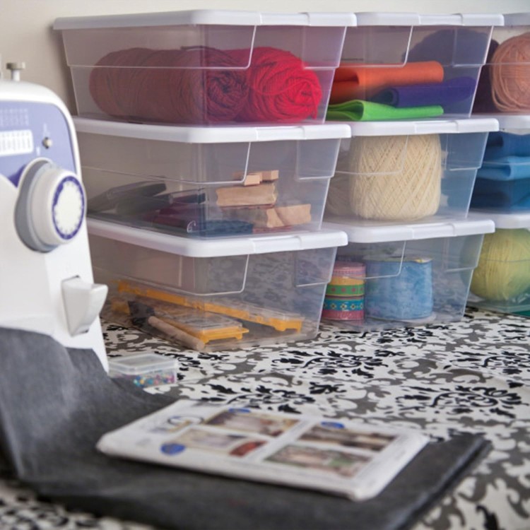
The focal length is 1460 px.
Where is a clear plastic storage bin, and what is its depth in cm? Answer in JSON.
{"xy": [204, 65], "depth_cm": 162.5}
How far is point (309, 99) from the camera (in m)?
1.706
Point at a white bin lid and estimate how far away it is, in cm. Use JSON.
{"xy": [203, 20], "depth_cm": 159.1}
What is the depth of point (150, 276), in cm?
173.4
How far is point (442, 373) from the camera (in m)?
1.574
